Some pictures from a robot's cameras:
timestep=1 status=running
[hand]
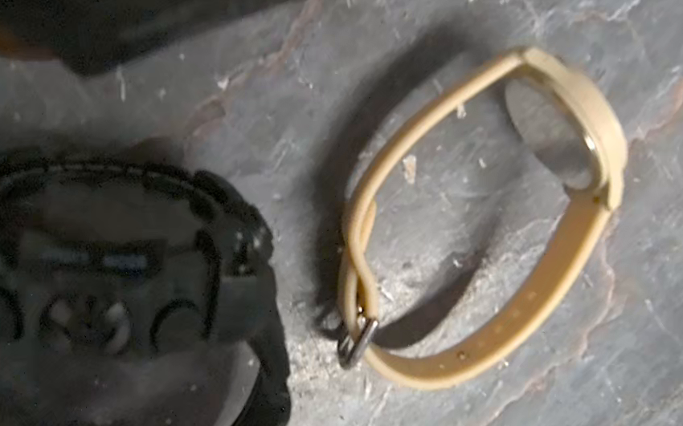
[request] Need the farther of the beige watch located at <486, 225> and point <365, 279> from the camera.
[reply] The beige watch located at <486, 225>
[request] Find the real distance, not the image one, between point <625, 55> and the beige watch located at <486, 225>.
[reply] 0.058 m
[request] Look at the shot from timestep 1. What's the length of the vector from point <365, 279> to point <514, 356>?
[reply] 0.061 m
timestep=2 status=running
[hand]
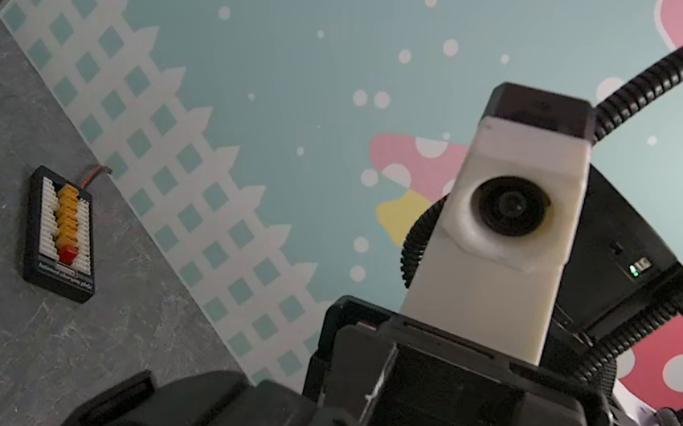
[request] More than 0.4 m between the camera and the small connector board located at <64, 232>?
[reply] Yep
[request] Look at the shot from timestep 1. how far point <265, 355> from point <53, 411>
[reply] 0.061 m
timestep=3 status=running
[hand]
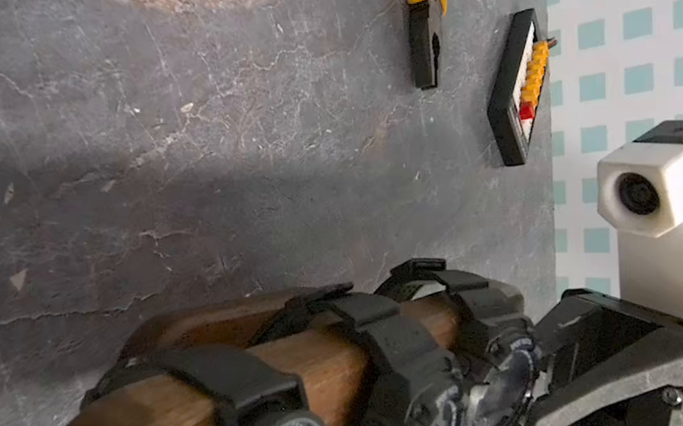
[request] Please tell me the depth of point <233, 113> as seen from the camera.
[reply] 0.236 m
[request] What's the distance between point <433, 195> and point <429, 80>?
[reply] 0.077 m
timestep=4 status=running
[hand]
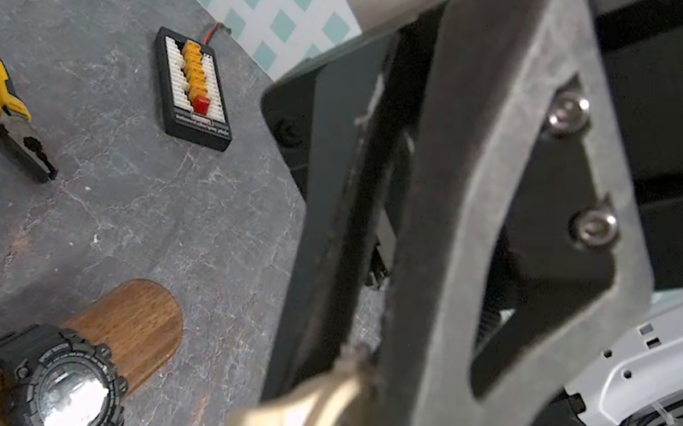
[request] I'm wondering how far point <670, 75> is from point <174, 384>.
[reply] 0.353 m
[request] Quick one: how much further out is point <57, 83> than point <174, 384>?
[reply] 0.103 m
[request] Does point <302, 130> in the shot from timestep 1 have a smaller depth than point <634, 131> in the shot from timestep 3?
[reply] Yep
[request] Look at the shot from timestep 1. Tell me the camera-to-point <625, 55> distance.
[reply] 0.156 m
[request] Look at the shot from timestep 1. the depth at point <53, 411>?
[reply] 0.116 m
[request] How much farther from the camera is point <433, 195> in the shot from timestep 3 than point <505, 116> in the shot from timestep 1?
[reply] 0.256 m
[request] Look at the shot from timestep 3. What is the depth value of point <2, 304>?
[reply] 0.150 m
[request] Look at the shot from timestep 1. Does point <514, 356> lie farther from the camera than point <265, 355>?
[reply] Yep
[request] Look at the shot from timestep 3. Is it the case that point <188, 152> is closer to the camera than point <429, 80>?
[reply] Yep
